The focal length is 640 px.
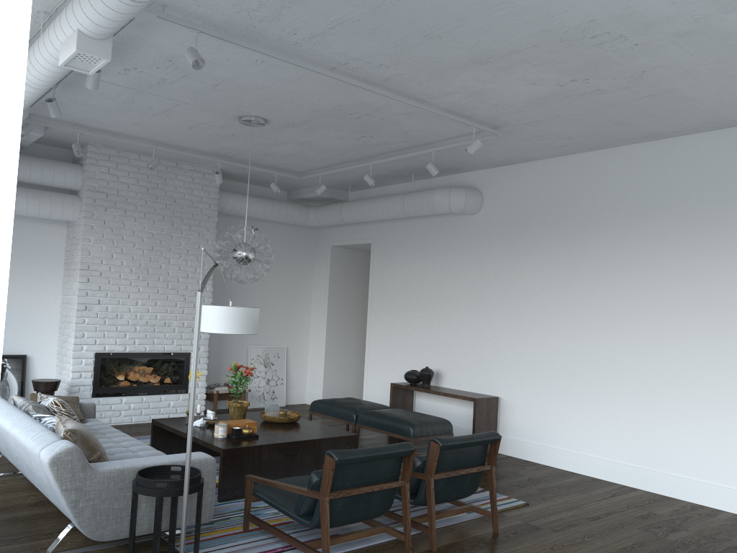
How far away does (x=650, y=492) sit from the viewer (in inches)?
225

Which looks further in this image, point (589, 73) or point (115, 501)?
point (589, 73)

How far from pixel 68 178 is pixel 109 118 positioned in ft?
4.52

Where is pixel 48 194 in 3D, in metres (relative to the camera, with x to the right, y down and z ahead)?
(-3.57, -0.92, 7.12)

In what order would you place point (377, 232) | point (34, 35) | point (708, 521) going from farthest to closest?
point (377, 232) > point (708, 521) > point (34, 35)

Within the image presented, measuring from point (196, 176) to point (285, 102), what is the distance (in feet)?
10.0

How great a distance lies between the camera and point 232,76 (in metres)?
4.90

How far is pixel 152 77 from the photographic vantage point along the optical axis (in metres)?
5.01

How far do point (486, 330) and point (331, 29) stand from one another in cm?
428

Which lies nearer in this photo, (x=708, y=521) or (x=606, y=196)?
(x=708, y=521)

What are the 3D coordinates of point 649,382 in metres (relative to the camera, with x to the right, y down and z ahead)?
(2.57, 0.97, 5.84)

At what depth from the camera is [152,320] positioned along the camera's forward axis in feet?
25.4

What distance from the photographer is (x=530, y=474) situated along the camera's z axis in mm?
6141

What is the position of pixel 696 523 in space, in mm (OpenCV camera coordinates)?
(2511, 1893, 4888)

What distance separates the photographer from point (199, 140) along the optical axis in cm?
688

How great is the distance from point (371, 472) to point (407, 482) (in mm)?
291

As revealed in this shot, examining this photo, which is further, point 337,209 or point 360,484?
point 337,209

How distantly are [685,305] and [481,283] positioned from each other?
2.32 m

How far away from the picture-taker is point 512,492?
5.47 m

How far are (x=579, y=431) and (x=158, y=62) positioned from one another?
506 cm

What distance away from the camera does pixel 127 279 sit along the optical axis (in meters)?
7.53

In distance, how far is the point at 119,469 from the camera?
11.8 feet

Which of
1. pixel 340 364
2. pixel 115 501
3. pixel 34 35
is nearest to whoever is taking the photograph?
pixel 115 501
